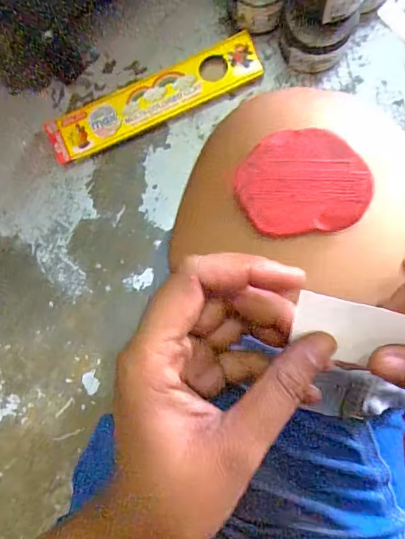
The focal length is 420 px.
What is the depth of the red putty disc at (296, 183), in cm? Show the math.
Opposite edges: (234, 183), (374, 183)
Physical span ≈ 6.5 cm
Span in the image = 374 − 234 = 140 px
Depth = focal length × physical span ÷ span in the image = 420 × 6.5 ÷ 140 = 19.5 cm
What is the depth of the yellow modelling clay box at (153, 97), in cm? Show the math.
Opposite edges: (52, 147), (255, 52)
Physical span ≈ 23.5 cm
Span in the image = √((255 − 52)² + (147 − 52)²) = 224 px
Depth = focal length × physical span ÷ span in the image = 420 × 23.5 ÷ 224 = 44.1 cm
